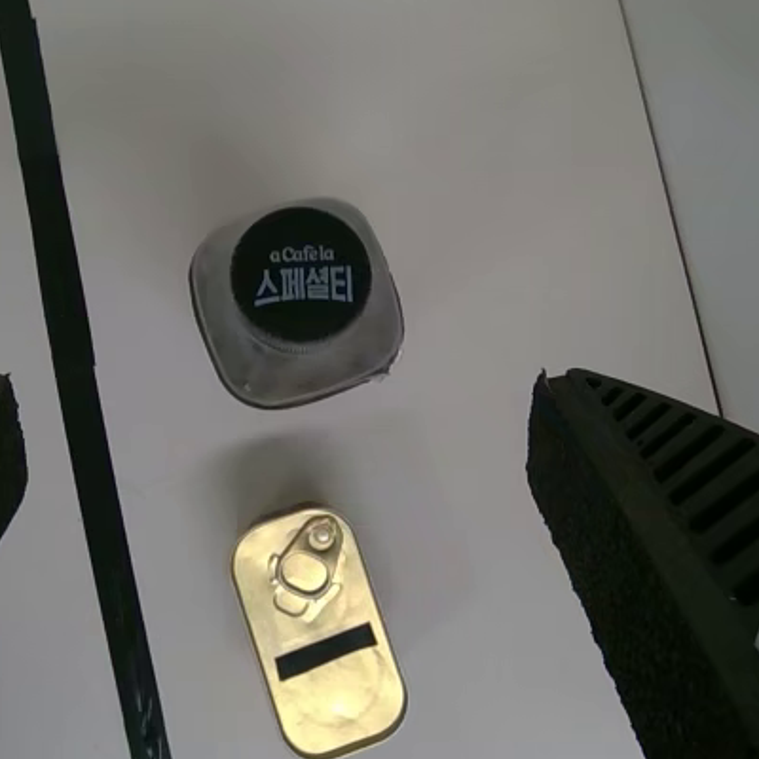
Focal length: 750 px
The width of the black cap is 0.04 m.
